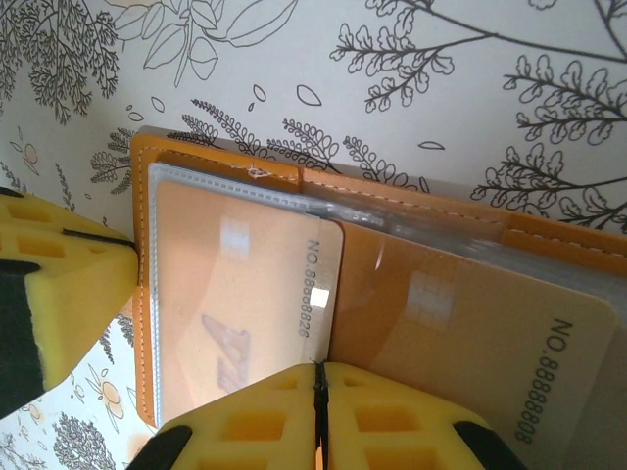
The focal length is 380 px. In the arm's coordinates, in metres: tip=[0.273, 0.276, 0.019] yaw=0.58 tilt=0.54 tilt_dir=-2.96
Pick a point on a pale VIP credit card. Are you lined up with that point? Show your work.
Pale VIP credit card: pixel (245, 269)
Where the gripper would land: (335, 364)
Gap right in the image: about -0.020 m
Gap up in the image: about 0.026 m
Image right, in the arm's axes = (cos(yaw), sin(yaw)) = (cos(0.58), sin(0.58)) = (0.836, 0.548)
Image up, in the arm's axes = (-sin(yaw), cos(yaw)) = (-0.548, 0.836)
Move = gap right * image right + gap up * image up = -0.020 * (0.836, 0.548) + 0.026 * (-0.548, 0.836) = (-0.031, 0.011) m
New position = tip + move = (0.273, 0.276) + (-0.031, 0.011) = (0.242, 0.287) m
Distance to move = sqrt((-0.031)^2 + 0.011^2) = 0.033 m
Lined up (within 0.02 m)? 0.033 >= 0.02, so no
